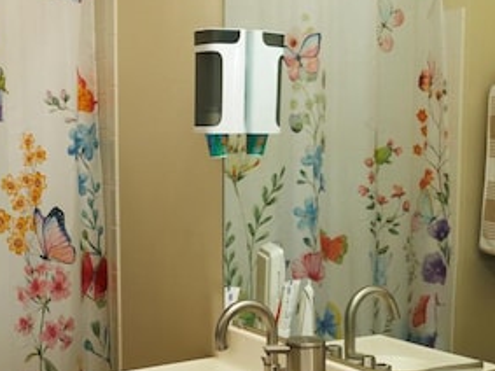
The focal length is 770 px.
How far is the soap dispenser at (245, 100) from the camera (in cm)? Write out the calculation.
Edge pixels: (225, 28), (225, 157)
True size ≈ 27.5 cm
Size in pixels = 157 - 28 = 129 px
Depth = focal length · true size / size in pixels = 770 · 27.5 / 129 = 164.1 cm
